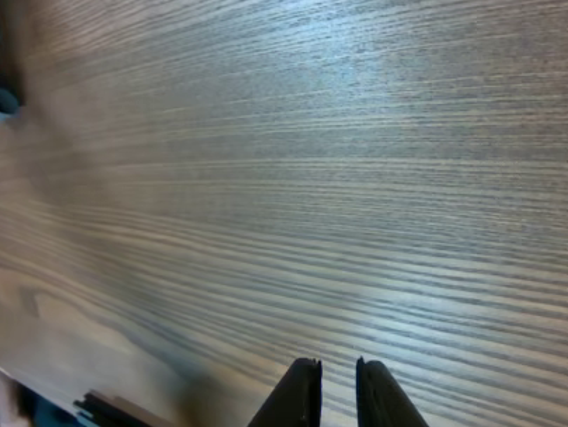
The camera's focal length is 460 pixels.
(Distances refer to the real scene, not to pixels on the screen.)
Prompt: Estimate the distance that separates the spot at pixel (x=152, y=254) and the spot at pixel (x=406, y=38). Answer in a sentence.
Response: The actual distance between the spot at pixel (x=152, y=254) and the spot at pixel (x=406, y=38) is close to 26.0 cm.

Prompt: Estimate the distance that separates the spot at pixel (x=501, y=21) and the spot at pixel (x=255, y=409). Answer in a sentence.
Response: The actual distance between the spot at pixel (x=501, y=21) and the spot at pixel (x=255, y=409) is close to 30.2 cm.

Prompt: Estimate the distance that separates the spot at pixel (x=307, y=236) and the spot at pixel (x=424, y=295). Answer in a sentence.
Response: The actual distance between the spot at pixel (x=307, y=236) and the spot at pixel (x=424, y=295) is close to 7.3 cm.

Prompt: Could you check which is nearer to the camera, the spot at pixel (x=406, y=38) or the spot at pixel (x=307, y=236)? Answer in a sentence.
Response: For the spot at pixel (x=406, y=38) versus the spot at pixel (x=307, y=236), closer to the camera is the spot at pixel (x=406, y=38).

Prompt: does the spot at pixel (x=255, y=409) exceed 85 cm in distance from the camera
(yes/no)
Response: no

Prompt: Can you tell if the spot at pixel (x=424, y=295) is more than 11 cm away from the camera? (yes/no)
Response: yes

